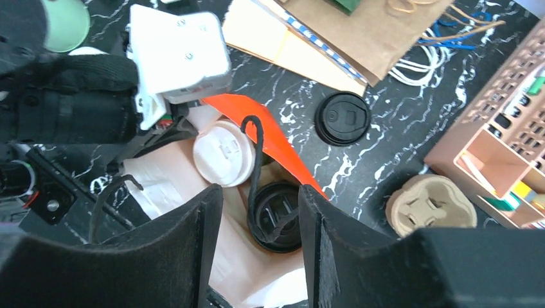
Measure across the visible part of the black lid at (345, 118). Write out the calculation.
Real size ≈ 8.5 cm
Endpoints: (315, 118), (370, 118)
Size in the image = 370 - 315 = 55 px
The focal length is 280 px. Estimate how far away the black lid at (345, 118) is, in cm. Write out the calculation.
Depth = focal length · real size / size in the image = 280 · 8.5 / 55 = 43.3 cm
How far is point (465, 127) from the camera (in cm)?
42.0
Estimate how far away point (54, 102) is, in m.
0.16
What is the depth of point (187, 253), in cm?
8.8
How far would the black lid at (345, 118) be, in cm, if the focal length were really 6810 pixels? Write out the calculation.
Depth = focal length · real size / size in the image = 6810 · 8.5 / 55 = 1052.5 cm
